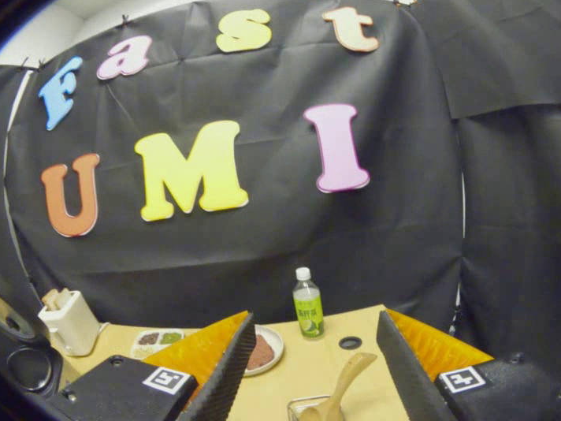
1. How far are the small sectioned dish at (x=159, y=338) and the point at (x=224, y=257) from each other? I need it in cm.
~34.3 centimeters
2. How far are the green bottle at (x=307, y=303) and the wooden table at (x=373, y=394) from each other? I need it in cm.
~26.1 centimeters
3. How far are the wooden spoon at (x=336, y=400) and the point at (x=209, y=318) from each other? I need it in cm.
~58.8 centimeters
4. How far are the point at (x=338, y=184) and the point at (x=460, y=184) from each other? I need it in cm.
~44.2 centimeters
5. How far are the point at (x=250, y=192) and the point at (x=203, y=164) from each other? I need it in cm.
~17.4 centimeters
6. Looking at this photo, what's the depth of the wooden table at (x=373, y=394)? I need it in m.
~0.306 meters
